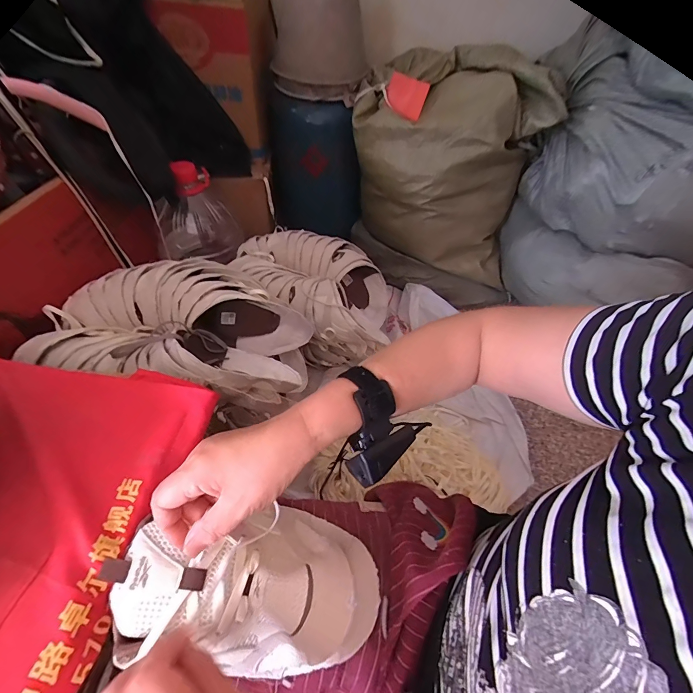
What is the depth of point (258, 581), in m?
0.28
